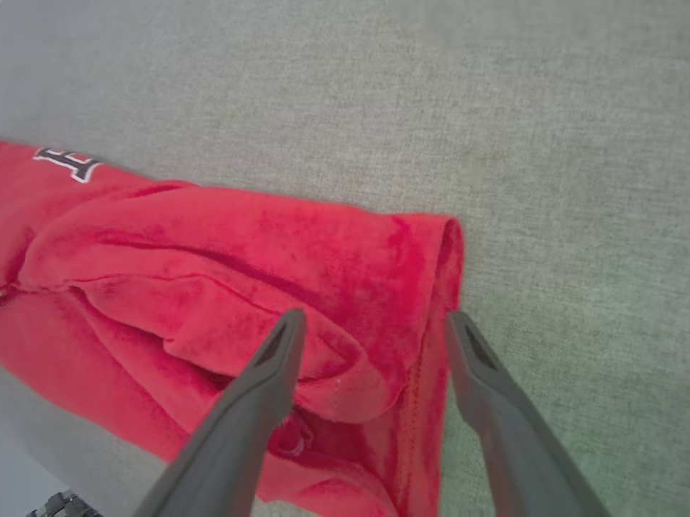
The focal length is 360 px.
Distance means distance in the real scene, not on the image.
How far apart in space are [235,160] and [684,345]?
0.644 feet

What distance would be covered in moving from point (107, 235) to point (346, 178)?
11.4cm

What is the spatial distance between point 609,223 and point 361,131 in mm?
105

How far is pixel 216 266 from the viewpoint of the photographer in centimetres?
15.0

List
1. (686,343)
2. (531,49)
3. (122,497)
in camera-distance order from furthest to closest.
(122,497), (531,49), (686,343)

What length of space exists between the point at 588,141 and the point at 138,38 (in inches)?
11.25

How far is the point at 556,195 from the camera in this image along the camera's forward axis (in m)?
0.123

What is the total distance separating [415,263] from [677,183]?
93 millimetres

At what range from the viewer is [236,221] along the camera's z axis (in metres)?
0.154

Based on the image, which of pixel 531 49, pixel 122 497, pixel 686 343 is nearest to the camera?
pixel 686 343

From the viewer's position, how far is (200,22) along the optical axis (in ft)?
0.739

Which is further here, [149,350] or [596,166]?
[149,350]

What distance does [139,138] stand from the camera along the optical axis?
218 millimetres

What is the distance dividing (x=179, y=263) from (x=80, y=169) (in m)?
0.109

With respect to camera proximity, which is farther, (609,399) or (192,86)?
(192,86)

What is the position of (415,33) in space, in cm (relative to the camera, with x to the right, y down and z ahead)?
(3.2, -10.4, 16.1)

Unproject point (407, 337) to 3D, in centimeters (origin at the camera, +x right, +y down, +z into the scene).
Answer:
(2.2, 2.9, 12.6)

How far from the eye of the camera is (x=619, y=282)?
0.111m

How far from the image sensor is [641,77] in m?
0.121

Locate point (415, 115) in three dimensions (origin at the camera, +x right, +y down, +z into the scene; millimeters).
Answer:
(30, -61, 151)

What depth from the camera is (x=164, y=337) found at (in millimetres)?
156

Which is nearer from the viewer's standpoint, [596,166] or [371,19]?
[596,166]

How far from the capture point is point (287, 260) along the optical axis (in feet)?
0.477
